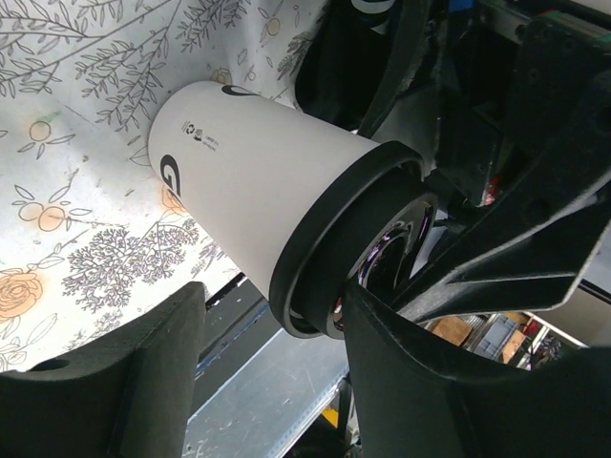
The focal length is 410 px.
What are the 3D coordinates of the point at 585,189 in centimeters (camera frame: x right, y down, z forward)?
(8.4, -1.2, 12.8)

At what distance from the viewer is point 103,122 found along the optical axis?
176 millimetres

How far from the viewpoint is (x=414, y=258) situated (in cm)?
17.6

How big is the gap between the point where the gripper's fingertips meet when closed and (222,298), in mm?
187

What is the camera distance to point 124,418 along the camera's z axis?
6.9 cm

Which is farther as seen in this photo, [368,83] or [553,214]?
[368,83]

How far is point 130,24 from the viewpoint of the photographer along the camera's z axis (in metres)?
0.165

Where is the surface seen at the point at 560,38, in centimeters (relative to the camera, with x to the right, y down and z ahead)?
(8.1, -6.1, 13.6)

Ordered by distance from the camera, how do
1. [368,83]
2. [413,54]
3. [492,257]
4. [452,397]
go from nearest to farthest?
[452,397] < [492,257] < [413,54] < [368,83]

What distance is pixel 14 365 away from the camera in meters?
0.204

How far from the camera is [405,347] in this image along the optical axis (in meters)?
0.086

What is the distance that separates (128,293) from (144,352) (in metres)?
0.177

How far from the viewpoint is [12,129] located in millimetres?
150

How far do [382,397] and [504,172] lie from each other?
0.145m

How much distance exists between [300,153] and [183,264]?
15.2 centimetres

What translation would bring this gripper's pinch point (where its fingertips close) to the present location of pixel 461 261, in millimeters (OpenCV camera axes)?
(70, -8, 10)

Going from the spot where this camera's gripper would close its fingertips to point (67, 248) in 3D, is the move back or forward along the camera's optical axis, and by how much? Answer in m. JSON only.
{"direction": "forward", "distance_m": 0.045}

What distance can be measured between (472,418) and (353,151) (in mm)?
105

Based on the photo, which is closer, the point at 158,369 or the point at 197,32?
the point at 158,369

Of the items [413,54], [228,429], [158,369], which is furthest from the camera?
[228,429]

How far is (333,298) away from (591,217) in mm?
93

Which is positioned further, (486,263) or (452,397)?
(486,263)

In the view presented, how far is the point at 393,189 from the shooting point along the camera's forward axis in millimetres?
142

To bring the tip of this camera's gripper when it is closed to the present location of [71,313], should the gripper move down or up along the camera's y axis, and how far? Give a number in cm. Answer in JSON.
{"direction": "down", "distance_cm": 2.6}

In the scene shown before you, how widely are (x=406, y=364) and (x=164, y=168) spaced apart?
5.94 inches

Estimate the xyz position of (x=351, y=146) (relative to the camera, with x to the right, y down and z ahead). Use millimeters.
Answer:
(16, -29, 148)

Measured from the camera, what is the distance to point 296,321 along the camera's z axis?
0.158 metres
